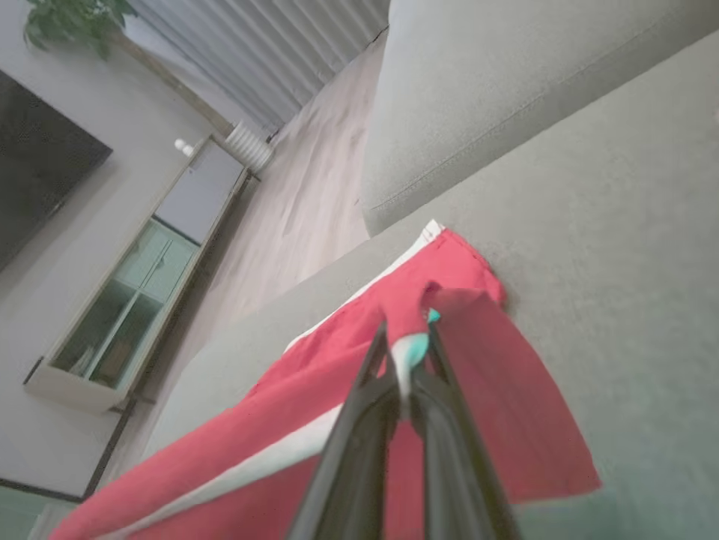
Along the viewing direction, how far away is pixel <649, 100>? Close to 25.5 cm.
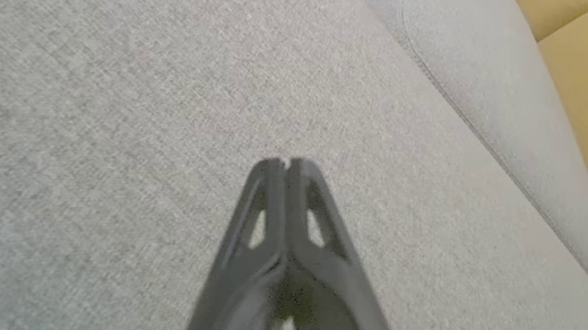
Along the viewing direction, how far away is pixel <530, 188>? Close to 69.6 cm.
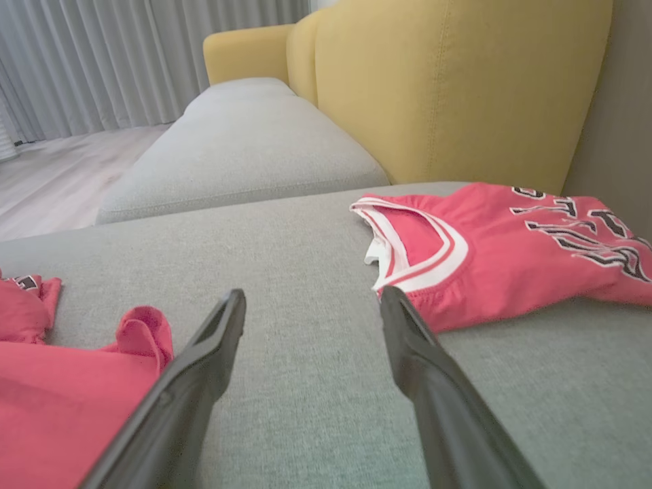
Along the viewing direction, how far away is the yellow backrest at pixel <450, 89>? Close to 53.8 cm.
